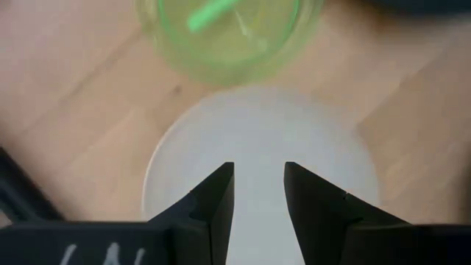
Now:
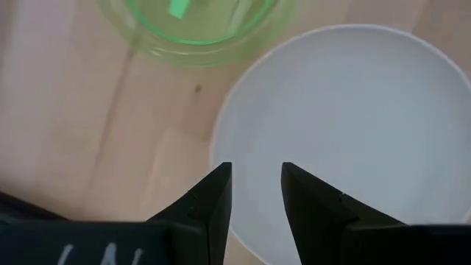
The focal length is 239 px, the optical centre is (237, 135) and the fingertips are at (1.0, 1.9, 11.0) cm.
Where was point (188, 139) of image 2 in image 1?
[147, 125]
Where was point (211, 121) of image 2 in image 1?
[174, 120]
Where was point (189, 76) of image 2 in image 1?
[174, 77]
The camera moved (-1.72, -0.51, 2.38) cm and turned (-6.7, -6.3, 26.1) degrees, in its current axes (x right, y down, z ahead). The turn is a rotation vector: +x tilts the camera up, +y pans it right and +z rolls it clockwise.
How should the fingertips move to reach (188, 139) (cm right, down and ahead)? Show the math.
In image 1: (147, 125)
Lens distortion: small
Without the rotation = (147, 125) rotated by (6.7, 6.3, -26.1) degrees = (173, 132)
Parallax in x = 173 - 188 = -15 px
Pixels from centre = 173 - 237 = -64 px
Depth = (focal length · move right - pixels from centre · move ahead) / parallax = (239 · (-1.72) - (-64) · 2.38) / (-15) = (-411.08 - (-152.32)) / (-15) = -258.76 / (-15) = 17.3 cm
Right of the camera = (x - centre x) · depth / focal length = (188 - 237) · 17.3 / 239 = -3.5 cm
Down from the camera = (y - centre y) · depth / focal length = (139 - 135) · 17.3 / 239 = 0.3 cm
Offset = (right, down, depth) - fingertips = (-3.5, 0.3, 17.3) - (1.0, 1.9, 11.0) = (-4.5, -1.6, 6.3) cm
Is that point where the fingertips would close? no
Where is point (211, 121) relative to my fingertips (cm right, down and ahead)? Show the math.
In image 1: (174, 120)
Lens distortion: small
Without the rotation = (174, 120) rotated by (6.7, 6.3, -26.1) degrees = (194, 116)
Parallax in x = 194 - 211 = -17 px
Pixels from centre = 194 - 237 = -43 px
Depth = (focal length · move right - pixels from centre · move ahead) / parallax = (239 · (-1.72) - (-43) · 2.38) / (-17) = (-411.08 - (-102.34)) / (-17) = -308.74 / (-17) = 18.2 cm
Right of the camera = (x - centre x) · depth / focal length = (211 - 237) · 18.2 / 239 = -2.0 cm
Down from the camera = (y - centre y) · depth / focal length = (121 - 135) · 18.2 / 239 = -1.1 cm
Offset = (right, down, depth) - fingertips = (-2.0, -1.1, 18.2) - (1.0, 1.9, 11.0) = (-3.0, -3.0, 7.2) cm
Is that point where the fingertips would close? no
